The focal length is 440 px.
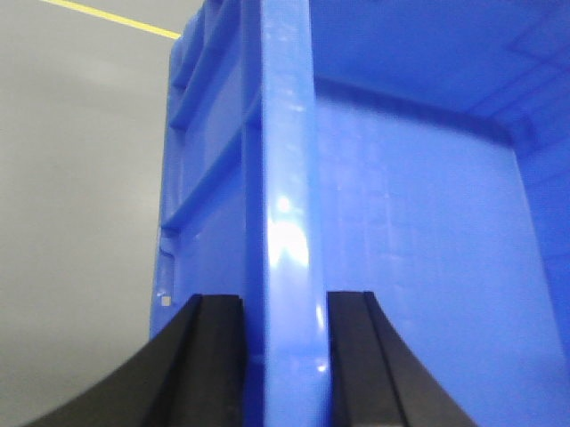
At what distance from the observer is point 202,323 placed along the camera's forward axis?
0.311 ft

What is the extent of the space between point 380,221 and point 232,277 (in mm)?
215

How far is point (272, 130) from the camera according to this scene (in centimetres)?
10.6

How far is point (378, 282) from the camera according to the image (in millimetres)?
302

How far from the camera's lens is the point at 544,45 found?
0.314 m

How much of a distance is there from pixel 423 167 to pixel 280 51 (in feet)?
0.890

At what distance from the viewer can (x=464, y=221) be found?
351 millimetres

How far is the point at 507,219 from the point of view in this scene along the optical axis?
372 millimetres

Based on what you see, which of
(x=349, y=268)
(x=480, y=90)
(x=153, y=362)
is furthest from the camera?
(x=480, y=90)

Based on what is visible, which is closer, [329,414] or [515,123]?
[329,414]

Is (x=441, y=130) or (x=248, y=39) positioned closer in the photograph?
(x=248, y=39)

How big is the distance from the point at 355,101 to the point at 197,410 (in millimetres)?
298

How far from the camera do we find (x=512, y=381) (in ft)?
1.053

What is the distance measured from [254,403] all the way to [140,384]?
0.93 inches

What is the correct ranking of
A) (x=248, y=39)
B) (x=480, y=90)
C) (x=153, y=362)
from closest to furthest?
(x=153, y=362)
(x=248, y=39)
(x=480, y=90)

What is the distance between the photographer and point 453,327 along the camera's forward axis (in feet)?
1.040

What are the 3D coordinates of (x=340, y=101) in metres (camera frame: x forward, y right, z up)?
(0.333, 0.050, 0.074)

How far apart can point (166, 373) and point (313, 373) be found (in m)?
0.028

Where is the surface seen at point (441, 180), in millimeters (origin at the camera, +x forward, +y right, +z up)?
(355, 136, 14)

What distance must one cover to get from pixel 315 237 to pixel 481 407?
0.909 feet

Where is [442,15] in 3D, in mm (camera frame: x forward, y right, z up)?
(266, 102, 112)

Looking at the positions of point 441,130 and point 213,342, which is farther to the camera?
point 441,130

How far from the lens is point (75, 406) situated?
6.7 cm
